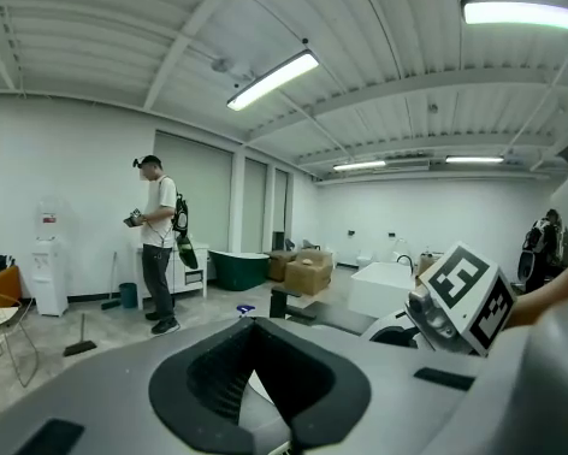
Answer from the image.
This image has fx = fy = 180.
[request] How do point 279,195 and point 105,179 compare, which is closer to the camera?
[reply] point 105,179
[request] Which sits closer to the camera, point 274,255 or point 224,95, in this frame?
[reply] point 224,95
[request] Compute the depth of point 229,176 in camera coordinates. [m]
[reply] about 3.44 metres
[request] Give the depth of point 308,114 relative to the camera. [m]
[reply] about 2.39 metres
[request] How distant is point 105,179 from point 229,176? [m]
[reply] about 2.21 metres
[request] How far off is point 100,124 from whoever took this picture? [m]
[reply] about 1.48 metres
